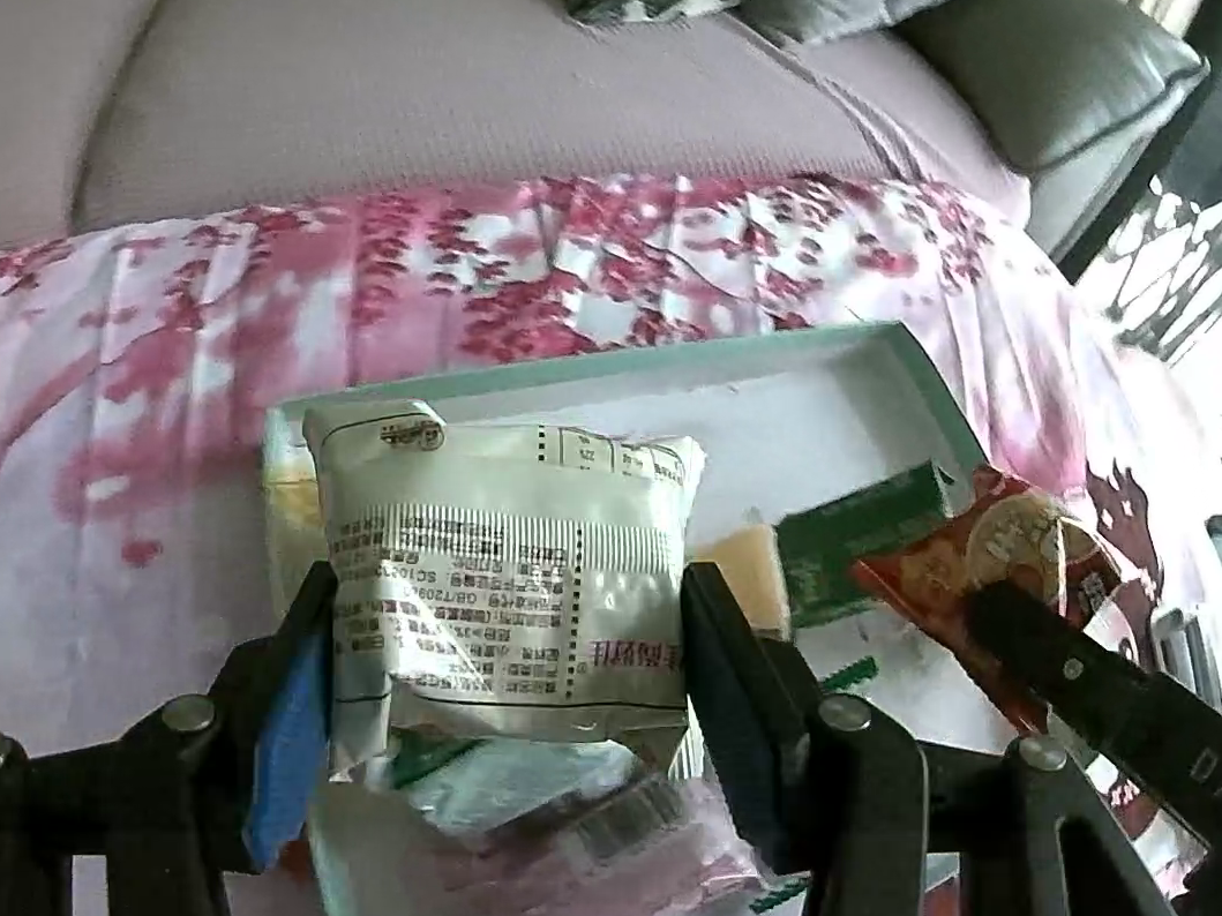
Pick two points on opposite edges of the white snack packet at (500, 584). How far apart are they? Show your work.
Real span ≈ 5.4 cm
Opposite edges: (339, 589), (680, 580)
Span in pixels = √((680 − 339)² + (589 − 580)²) = 341 px
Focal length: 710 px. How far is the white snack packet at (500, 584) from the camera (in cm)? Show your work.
Distance from the camera = focal length × real span / span in pixels = 710 × 5.4 / 341 = 11.2 cm
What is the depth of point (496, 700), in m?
0.100
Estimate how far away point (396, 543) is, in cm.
10.4
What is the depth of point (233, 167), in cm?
38.4
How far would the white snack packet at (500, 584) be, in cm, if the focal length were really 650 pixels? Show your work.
Distance from the camera = focal length × real span / span in pixels = 650 × 5.4 / 341 = 10.3 cm
